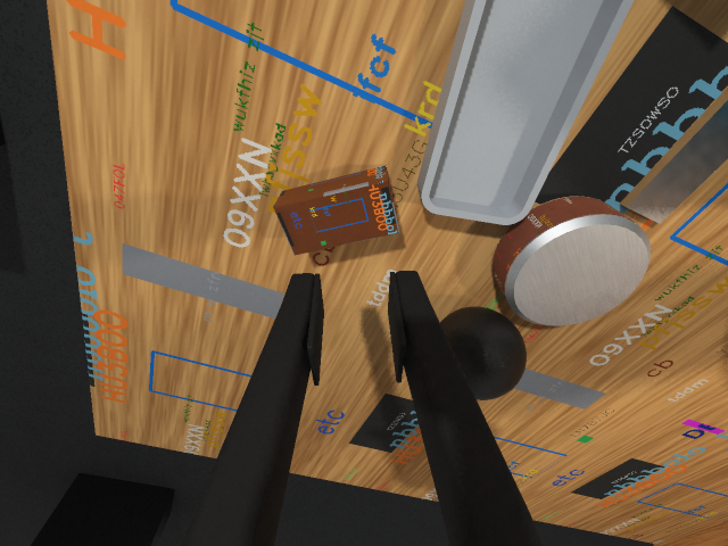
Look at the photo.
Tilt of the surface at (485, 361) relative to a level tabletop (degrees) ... 39°
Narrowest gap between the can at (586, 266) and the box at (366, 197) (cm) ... 7.2 centimetres
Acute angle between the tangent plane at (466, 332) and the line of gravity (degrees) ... 15°
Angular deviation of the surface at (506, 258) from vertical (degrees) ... 0°
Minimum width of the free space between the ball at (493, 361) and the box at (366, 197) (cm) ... 8.0 centimetres
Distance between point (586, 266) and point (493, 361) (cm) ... 8.0 centimetres
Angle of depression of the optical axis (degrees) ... 55°
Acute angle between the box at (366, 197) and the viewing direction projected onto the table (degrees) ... 75°
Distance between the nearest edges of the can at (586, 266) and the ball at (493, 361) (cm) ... 0.7 centimetres
